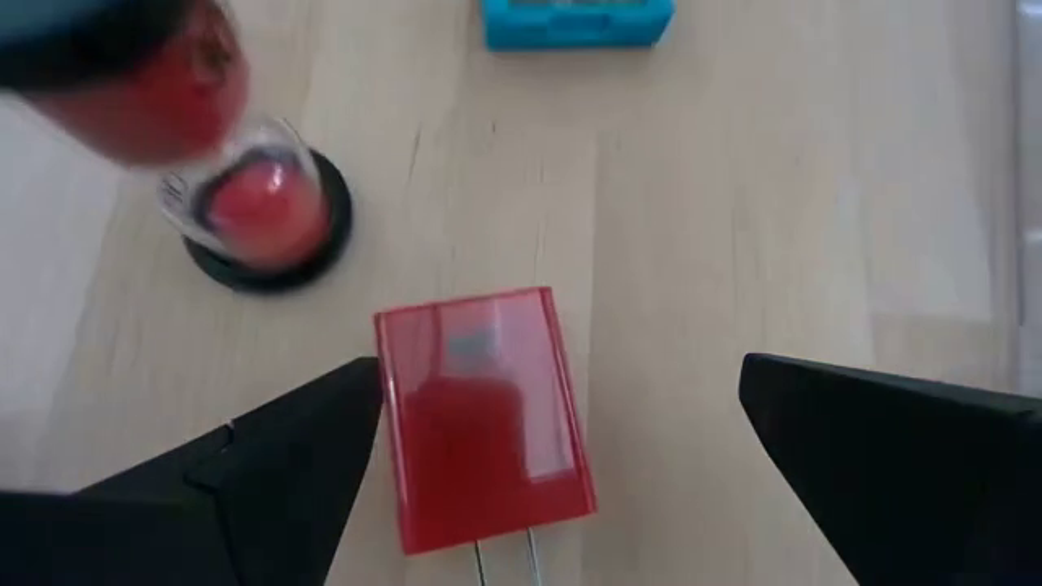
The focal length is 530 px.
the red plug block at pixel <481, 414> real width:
4.3 centimetres.
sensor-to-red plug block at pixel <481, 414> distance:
12.3 centimetres.
